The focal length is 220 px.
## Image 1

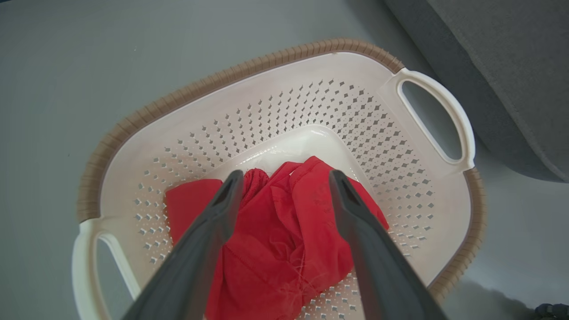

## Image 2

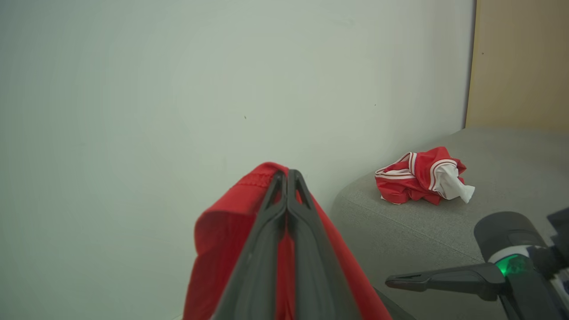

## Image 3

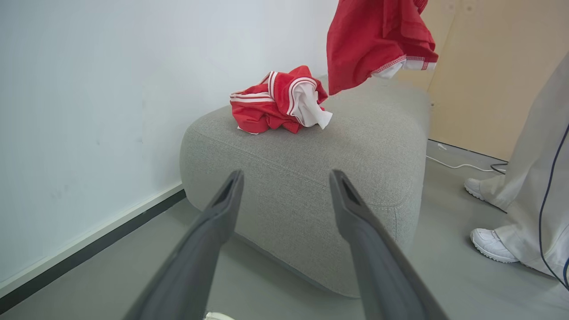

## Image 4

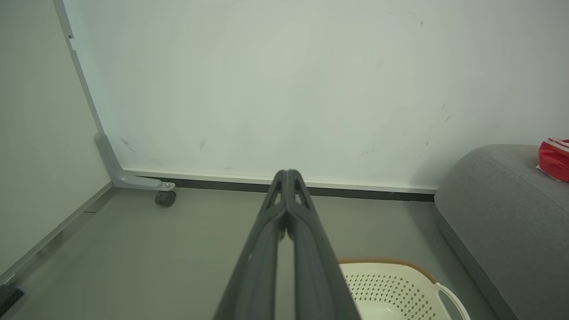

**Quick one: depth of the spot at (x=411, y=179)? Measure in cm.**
78.8 centimetres

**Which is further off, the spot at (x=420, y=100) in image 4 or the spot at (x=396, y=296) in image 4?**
The spot at (x=420, y=100) in image 4

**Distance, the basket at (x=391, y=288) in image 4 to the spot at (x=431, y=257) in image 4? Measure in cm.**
24.4 centimetres

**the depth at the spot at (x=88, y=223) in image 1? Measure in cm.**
12.4 centimetres

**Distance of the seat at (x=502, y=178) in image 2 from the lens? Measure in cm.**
56.2 centimetres

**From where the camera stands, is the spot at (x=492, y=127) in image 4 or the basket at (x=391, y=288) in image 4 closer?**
The basket at (x=391, y=288) in image 4

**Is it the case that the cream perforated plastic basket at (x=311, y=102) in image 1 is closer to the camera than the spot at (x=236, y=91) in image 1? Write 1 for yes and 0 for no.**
0

